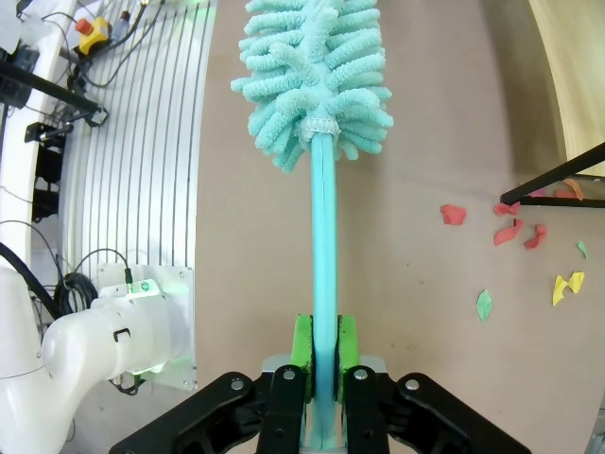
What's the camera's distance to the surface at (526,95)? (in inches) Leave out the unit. 13.9
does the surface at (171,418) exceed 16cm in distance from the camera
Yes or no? No
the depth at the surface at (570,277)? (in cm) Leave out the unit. 33.1
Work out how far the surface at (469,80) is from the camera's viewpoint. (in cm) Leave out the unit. 37.2
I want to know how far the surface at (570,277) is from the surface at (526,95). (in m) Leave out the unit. 0.242
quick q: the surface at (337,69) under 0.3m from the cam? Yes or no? Yes
